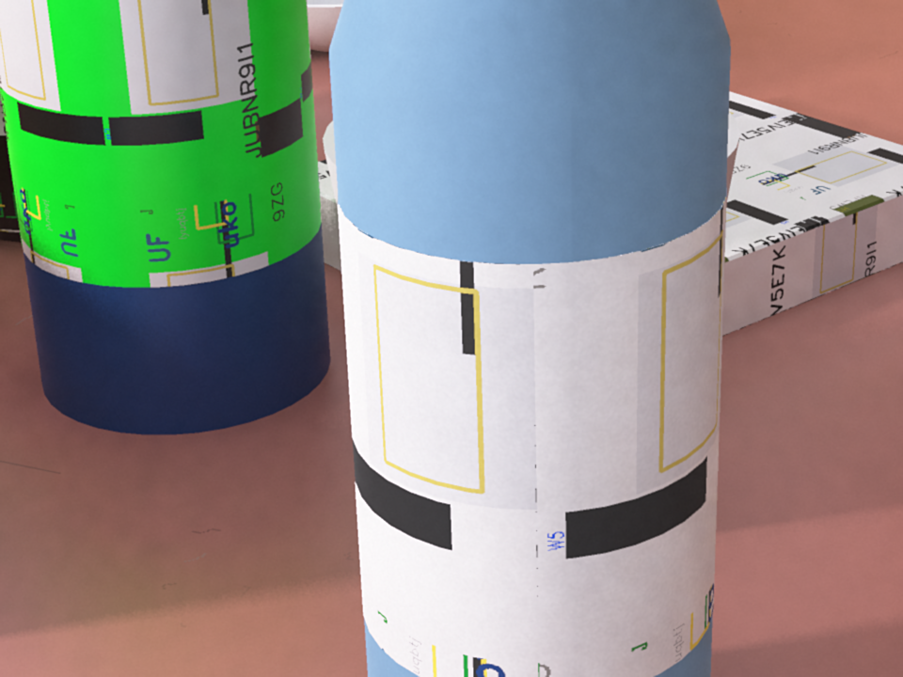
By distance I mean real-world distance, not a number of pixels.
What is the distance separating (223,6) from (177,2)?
11mm

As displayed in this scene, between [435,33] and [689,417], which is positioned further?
[689,417]

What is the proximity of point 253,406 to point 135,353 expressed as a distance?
0.033 meters

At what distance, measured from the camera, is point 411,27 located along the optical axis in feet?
0.857

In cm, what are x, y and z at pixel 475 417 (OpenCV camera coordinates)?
(0.4, 1.2, 27.9)

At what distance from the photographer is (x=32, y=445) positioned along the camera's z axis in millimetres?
466

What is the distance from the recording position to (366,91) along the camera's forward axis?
0.268 metres

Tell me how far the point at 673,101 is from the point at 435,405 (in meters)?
0.057

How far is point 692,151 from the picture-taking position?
270 mm

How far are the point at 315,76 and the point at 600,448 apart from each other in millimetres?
468

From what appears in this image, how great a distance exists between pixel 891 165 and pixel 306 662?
0.264 meters

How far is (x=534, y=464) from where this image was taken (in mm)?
280

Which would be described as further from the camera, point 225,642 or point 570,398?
point 225,642

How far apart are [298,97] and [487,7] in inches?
8.07

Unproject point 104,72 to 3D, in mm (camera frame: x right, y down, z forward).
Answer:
(-78, -60, 428)

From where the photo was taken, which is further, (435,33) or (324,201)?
(324,201)

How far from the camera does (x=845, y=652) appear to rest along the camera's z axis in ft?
1.235

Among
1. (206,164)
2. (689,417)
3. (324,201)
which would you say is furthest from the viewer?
(324,201)

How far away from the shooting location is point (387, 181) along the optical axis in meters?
0.271

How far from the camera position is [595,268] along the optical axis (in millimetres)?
268

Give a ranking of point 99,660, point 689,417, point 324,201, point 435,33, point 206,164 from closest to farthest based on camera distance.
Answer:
point 435,33, point 689,417, point 99,660, point 206,164, point 324,201

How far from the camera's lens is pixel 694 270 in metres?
0.279

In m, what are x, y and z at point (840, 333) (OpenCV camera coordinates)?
(0.104, -0.001, 0.508)
